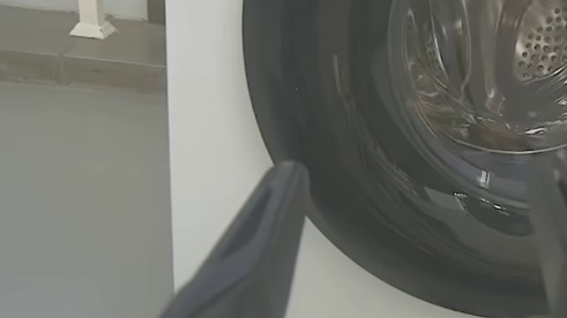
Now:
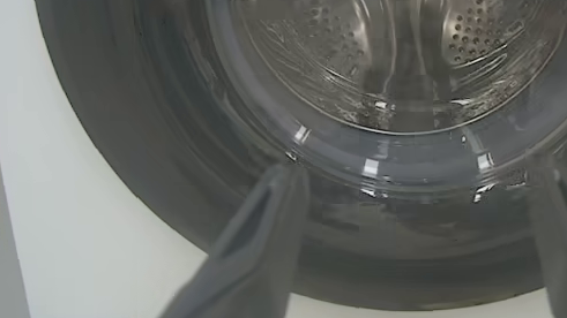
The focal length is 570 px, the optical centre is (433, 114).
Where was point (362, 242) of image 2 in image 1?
[513, 257]
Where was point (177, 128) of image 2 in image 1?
[357, 156]
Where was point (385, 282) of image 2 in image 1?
[531, 294]
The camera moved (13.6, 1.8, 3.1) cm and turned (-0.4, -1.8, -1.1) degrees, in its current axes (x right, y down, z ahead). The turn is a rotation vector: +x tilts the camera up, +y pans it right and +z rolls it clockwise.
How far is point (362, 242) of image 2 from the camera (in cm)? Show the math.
In image 1: (513, 257)
Lens distortion: small
With the camera's turn undone = (513, 257) rotated by (0.4, 1.8, 1.1) degrees = (528, 255)
Shift in x = 528 − 362 = 166 px
Pixels from centre = 528 − 433 = 95 px
Depth = (focal length × move right − pixels from centre × move ahead) ÷ shift = (570 × 13.6 − 95 × 3.1) ÷ 166 = (7752 − 294.5) ÷ 166 = 7457.5 ÷ 166 = 44.9 cm
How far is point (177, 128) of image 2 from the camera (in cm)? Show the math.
In image 1: (357, 156)
Lens distortion: small
With the camera's turn undone = (357, 156) rotated by (0.4, 1.8, 1.1) degrees = (374, 151)
Shift in x = 374 − 177 = 197 px
Pixels from centre = 374 − 433 = -59 px
Depth = (focal length × move right − pixels from centre × move ahead) ÷ shift = (570 × 13.6 − (-59) × 3.1) ÷ 197 = (7752 − (-182.9)) ÷ 197 = 7934.9 ÷ 197 = 40.3 cm
